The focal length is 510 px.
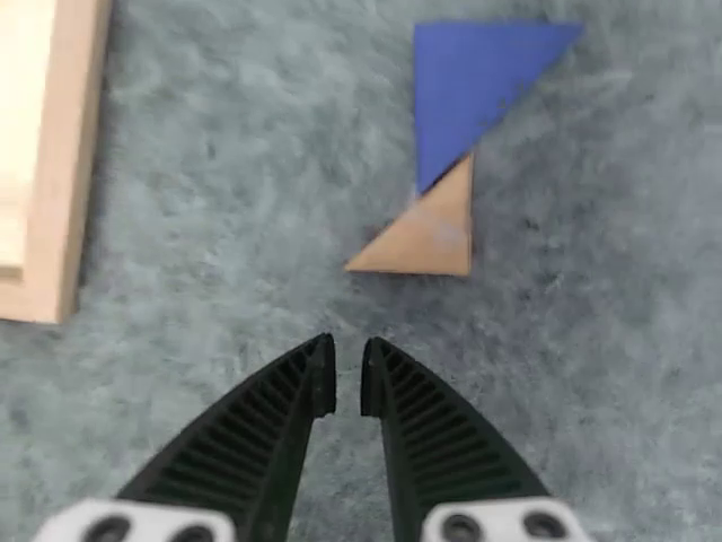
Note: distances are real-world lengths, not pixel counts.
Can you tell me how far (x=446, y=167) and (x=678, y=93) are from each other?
7.9 centimetres

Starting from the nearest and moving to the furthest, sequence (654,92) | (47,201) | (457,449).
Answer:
(457,449), (47,201), (654,92)

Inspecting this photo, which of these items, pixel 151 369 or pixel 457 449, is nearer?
pixel 457 449

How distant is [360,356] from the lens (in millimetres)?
152

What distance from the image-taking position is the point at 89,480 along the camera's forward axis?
148 mm

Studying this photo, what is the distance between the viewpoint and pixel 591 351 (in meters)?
0.16

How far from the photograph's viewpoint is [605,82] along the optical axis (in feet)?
0.51

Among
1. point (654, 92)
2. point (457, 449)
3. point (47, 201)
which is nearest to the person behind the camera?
point (457, 449)

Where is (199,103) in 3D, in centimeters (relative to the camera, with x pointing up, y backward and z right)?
(4.8, -14.4, -4.9)

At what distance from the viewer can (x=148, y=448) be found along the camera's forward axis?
149 mm

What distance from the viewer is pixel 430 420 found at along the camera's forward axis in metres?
0.10

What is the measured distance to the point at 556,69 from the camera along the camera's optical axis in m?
0.15

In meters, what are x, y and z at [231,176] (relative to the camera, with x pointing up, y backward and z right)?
(0.027, -0.146, -0.040)

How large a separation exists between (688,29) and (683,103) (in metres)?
0.02

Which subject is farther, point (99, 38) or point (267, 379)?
point (99, 38)

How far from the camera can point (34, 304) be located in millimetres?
135

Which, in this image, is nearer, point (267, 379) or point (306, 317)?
point (267, 379)

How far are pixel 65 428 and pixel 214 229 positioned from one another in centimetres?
7.1

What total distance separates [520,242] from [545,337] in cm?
3.0

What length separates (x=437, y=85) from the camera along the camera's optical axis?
5.61 inches

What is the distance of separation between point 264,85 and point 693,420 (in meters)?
0.17

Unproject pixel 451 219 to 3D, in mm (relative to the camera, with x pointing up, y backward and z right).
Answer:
(15, -143, 22)

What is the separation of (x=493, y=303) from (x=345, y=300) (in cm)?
4.5
